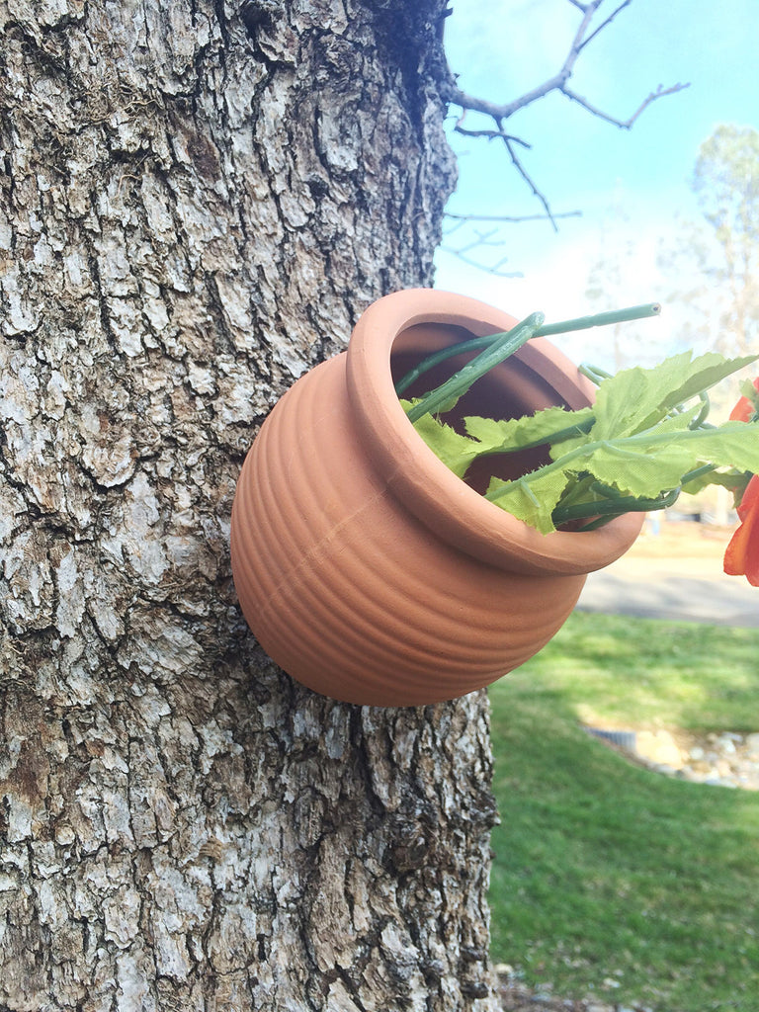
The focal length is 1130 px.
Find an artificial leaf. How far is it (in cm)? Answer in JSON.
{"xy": [528, 428], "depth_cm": 37.8}
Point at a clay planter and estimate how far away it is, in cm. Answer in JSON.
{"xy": [402, 520], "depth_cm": 37.6}
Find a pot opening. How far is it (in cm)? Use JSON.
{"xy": [481, 394], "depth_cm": 45.0}
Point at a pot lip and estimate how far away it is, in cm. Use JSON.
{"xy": [431, 470], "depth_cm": 36.0}
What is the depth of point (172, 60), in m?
0.479
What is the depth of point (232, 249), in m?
0.490
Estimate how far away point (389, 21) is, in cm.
52.7
